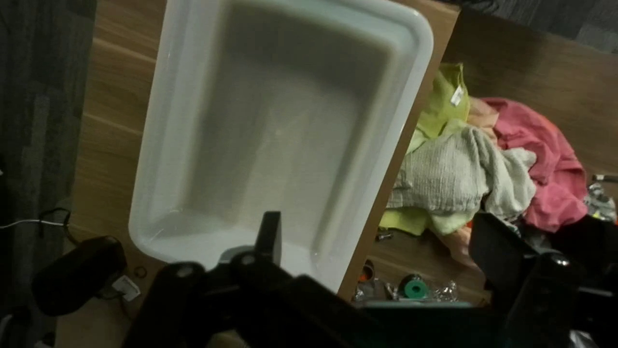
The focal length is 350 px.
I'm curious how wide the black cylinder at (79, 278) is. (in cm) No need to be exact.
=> 12cm
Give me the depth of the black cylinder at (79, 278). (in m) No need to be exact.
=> 0.74m
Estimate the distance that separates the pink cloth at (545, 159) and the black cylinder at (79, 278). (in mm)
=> 960mm
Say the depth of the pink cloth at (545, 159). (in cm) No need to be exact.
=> 67cm
